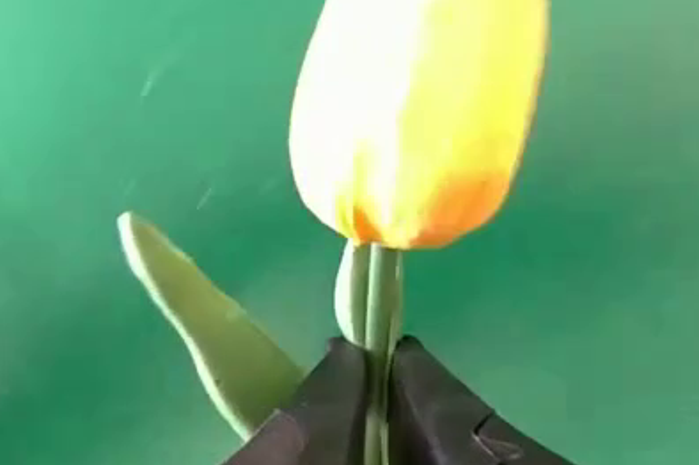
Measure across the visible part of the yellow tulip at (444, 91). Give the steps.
True size ≈ 3.9 cm
Opposite edges: (304, 64), (532, 108)
Size in pixels = sqrt((532 - 304)^2 + (108 - 64)^2) = 232 px
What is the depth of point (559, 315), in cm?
14.2
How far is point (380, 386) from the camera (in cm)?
9.0
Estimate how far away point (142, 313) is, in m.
0.157
